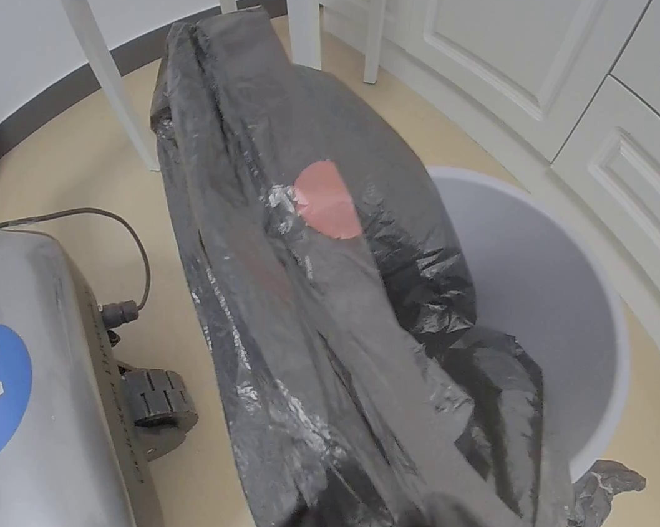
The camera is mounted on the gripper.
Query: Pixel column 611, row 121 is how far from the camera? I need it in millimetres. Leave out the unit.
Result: 335
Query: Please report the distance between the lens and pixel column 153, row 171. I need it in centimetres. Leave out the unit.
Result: 61.4
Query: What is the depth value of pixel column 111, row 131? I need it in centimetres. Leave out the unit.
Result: 71.5
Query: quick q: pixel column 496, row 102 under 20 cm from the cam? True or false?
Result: false
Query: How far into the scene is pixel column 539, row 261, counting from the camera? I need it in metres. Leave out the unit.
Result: 0.228
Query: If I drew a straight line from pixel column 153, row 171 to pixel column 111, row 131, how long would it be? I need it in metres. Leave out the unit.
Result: 0.258
